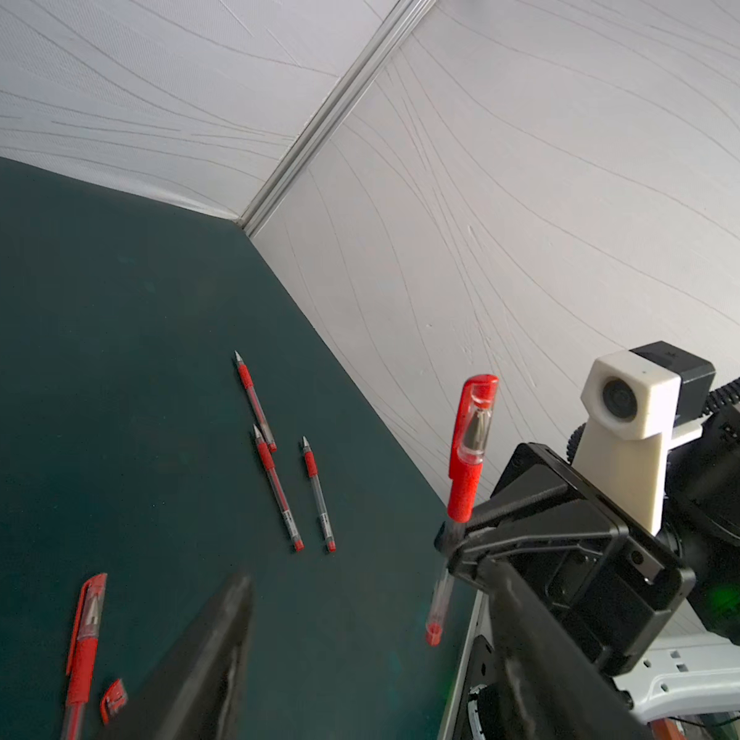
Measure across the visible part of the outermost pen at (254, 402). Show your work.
True span ≈ 13.0 cm
Edges: (235, 352), (274, 451)
Apparent span = √((274 − 235)² + (451 − 352)²) = 106 px
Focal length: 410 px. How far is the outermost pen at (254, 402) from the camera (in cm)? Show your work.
Depth = focal length × true span / apparent span = 410 × 13.0 / 106 = 50.3 cm
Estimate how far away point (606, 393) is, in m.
0.210
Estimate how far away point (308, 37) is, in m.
0.610
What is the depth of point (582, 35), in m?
0.585
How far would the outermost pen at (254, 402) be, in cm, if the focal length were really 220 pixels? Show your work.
Depth = focal length × true span / apparent span = 220 × 13.0 / 106 = 27.0 cm
